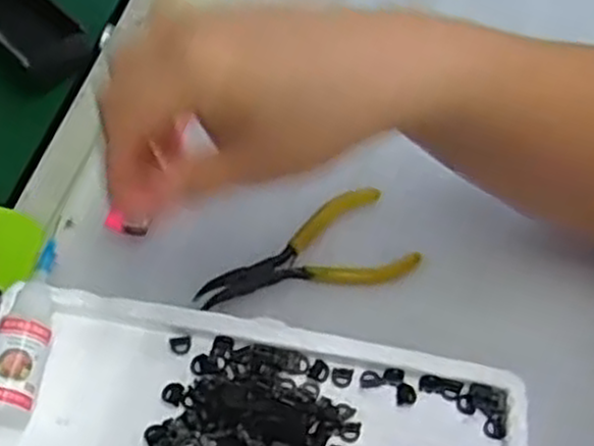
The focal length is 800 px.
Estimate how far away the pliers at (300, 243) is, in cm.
42.9
